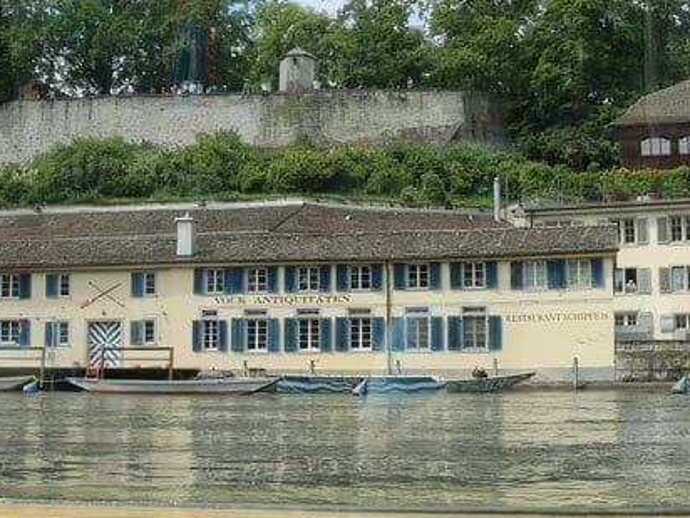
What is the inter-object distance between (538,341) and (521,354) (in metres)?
0.67

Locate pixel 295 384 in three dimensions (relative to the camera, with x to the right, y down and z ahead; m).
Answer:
(-1.42, 3.66, 33.96)

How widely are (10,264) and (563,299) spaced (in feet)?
61.8

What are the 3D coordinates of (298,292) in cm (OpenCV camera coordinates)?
(-148, 109, 3780)

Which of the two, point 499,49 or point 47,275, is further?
point 499,49

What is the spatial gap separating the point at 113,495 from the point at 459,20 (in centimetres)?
5504

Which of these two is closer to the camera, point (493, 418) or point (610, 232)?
point (493, 418)

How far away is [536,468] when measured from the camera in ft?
34.4

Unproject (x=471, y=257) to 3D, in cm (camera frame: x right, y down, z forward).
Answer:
(401, -5, 3635)

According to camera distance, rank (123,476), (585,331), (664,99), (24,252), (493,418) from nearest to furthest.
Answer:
1. (123,476)
2. (493,418)
3. (585,331)
4. (24,252)
5. (664,99)

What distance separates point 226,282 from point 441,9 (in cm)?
2786

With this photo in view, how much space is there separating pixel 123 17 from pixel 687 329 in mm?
36321

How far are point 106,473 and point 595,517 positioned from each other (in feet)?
28.2

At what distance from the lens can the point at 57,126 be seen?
63504 millimetres

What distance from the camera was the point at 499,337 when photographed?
35956 millimetres

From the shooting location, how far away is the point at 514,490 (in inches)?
326

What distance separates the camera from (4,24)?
64378mm

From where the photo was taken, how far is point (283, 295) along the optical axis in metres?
37.8

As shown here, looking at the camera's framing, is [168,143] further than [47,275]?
Yes

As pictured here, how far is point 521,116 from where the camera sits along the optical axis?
6020cm

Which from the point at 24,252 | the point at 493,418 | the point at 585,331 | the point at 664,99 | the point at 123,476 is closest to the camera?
the point at 123,476

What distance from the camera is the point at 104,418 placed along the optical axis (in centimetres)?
2177

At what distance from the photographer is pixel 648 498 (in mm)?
7650
